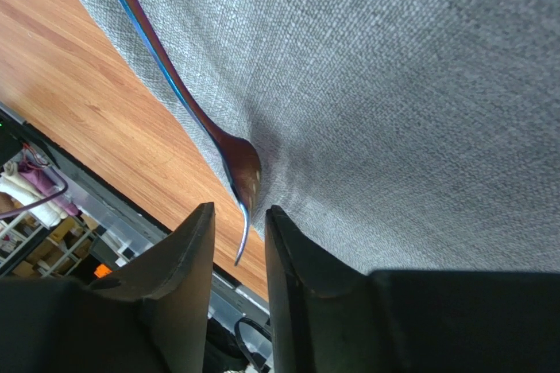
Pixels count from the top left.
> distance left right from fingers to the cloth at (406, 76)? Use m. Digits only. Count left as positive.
-0.038
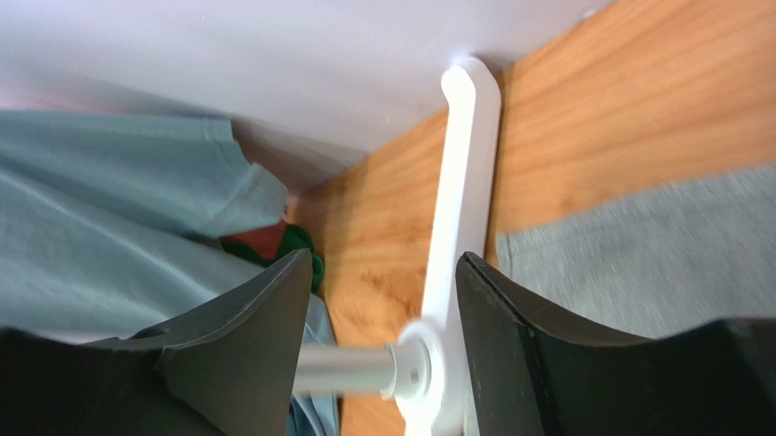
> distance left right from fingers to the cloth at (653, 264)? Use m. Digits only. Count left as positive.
-0.099
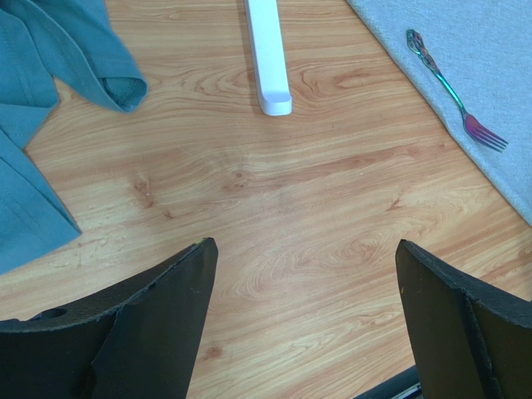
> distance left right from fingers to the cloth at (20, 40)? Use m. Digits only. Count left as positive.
0.227
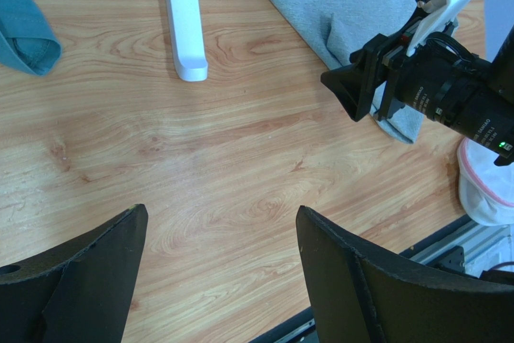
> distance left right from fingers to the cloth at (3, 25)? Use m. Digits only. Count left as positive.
0.175
